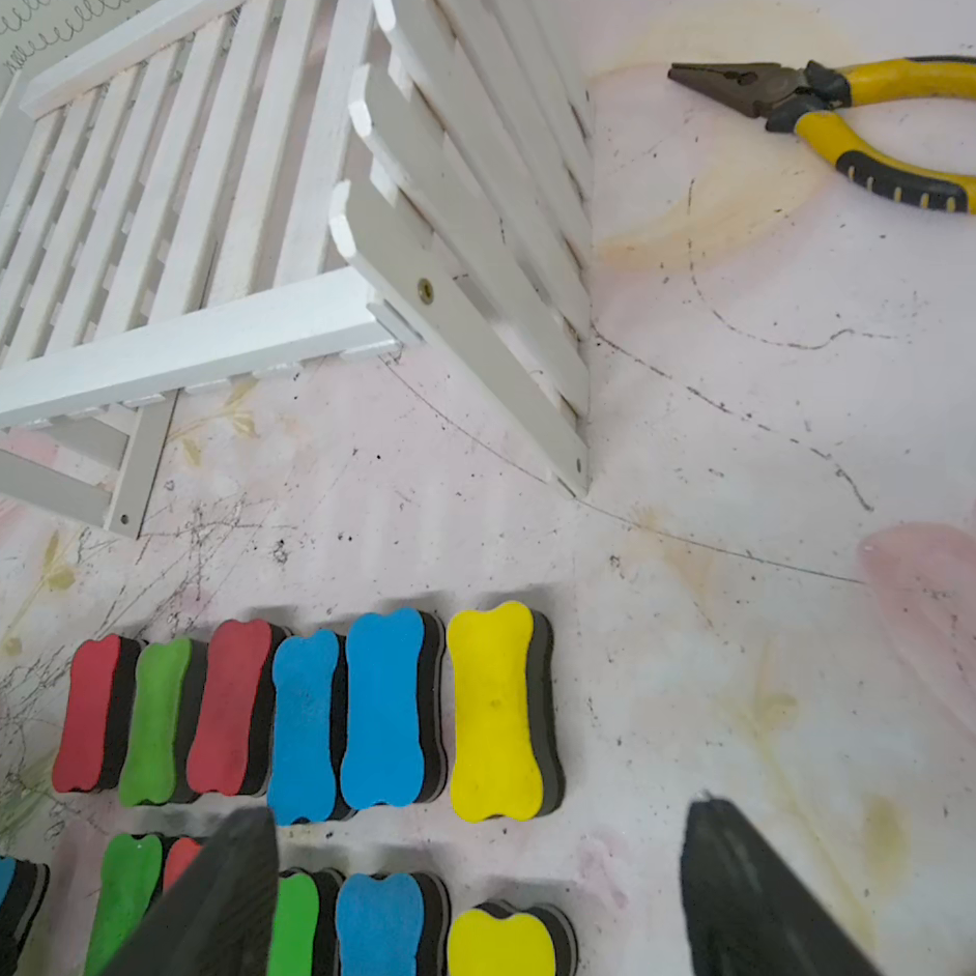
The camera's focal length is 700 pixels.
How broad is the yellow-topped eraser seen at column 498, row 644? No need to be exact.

4 centimeters

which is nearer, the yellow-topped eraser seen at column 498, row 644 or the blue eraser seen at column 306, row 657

the yellow-topped eraser

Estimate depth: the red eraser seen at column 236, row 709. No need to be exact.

32 centimeters

